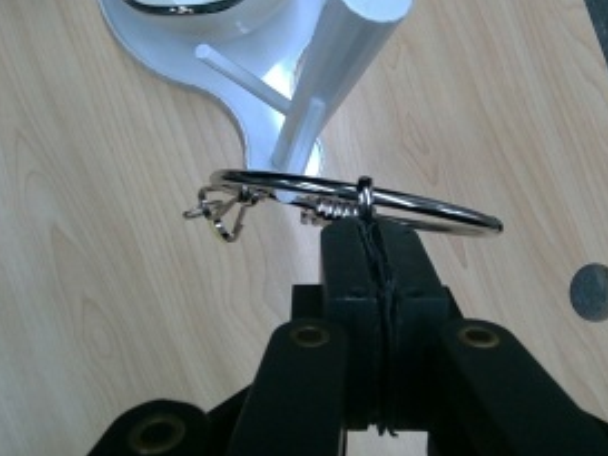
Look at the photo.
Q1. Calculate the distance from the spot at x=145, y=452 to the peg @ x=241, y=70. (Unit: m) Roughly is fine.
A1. 0.19

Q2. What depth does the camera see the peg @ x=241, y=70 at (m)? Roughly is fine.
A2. 0.22

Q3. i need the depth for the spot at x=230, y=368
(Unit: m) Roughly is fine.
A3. 0.36

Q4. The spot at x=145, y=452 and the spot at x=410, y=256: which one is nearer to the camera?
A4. spot at x=145, y=452

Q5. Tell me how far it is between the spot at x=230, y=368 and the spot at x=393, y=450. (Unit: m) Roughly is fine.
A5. 0.14

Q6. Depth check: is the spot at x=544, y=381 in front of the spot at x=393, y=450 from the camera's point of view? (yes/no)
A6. Yes.

